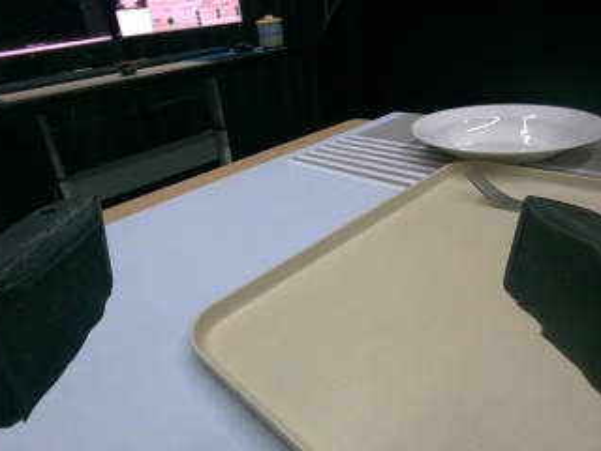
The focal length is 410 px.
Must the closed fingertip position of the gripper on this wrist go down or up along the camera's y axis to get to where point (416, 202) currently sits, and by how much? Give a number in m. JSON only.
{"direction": "up", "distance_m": 0.026}

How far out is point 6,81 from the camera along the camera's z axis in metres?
1.34

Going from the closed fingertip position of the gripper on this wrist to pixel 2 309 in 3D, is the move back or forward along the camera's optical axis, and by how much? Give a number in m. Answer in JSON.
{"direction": "back", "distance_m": 0.054}

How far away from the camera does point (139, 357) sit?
10.43 inches

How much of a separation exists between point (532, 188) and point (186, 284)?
35.0 cm

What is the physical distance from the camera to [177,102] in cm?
180.7

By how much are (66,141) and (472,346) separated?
1.75 metres

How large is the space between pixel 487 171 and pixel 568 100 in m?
0.31

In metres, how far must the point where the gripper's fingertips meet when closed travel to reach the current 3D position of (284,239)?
0.28

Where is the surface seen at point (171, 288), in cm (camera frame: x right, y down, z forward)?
(-10.7, 5.2, 33.3)

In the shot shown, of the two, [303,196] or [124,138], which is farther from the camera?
[124,138]

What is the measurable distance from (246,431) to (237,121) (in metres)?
1.90

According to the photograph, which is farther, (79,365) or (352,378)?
(79,365)

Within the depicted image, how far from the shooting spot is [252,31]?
1.84 m

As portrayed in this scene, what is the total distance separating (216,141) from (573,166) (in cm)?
158.3

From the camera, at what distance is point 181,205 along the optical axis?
0.49 m

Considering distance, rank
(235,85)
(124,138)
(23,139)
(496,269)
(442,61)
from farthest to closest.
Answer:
(235,85) > (124,138) > (23,139) > (442,61) > (496,269)

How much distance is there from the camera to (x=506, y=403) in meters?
0.21

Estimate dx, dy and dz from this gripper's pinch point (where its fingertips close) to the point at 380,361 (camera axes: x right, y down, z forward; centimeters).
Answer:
(4.2, 7.7, 12.8)

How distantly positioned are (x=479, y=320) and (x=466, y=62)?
0.67 m

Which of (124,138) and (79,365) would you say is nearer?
(79,365)

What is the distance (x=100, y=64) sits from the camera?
1.50 metres

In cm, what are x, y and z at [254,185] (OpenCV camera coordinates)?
(-5.9, -5.1, 51.9)

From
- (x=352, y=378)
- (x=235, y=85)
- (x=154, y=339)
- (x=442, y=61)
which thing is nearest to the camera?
(x=352, y=378)

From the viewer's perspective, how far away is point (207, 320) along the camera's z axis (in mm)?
277

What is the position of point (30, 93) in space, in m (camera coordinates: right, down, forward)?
(-0.809, -0.398, 1.176)

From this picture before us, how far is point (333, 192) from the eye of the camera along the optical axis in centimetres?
47.3
